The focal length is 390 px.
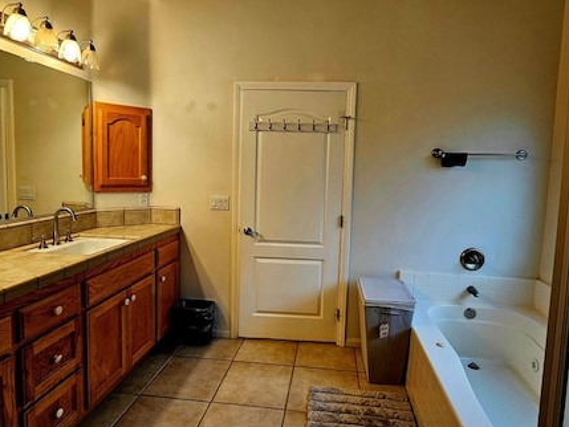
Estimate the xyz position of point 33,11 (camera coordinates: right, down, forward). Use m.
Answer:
(-1.51, -1.23, 2.38)

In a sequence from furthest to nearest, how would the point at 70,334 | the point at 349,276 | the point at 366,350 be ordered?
the point at 349,276 → the point at 366,350 → the point at 70,334

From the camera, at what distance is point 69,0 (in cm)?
267

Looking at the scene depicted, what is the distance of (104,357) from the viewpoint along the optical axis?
215 centimetres

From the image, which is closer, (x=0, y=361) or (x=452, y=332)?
(x=0, y=361)

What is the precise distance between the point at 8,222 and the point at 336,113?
86.2 inches

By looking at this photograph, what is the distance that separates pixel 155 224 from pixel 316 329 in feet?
4.95

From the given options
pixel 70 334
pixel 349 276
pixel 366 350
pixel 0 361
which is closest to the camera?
pixel 0 361

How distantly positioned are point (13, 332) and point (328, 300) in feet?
6.84

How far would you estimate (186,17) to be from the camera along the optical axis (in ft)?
9.67

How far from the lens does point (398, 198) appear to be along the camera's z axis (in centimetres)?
292

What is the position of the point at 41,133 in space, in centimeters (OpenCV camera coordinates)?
(-153, -51, 250)

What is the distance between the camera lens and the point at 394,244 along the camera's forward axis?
2.97 m

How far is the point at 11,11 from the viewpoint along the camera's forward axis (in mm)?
2203

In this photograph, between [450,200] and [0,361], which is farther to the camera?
[450,200]

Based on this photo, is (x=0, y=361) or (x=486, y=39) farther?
(x=486, y=39)

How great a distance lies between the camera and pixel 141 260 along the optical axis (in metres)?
2.55

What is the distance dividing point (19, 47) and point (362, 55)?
2202mm

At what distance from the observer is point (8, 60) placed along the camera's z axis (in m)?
2.23

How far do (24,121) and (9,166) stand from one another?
0.30 meters

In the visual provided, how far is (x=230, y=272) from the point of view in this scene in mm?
3153

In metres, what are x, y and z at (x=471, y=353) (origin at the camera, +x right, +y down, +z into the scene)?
(1.34, 1.00, 2.79)

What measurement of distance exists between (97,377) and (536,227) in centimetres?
304
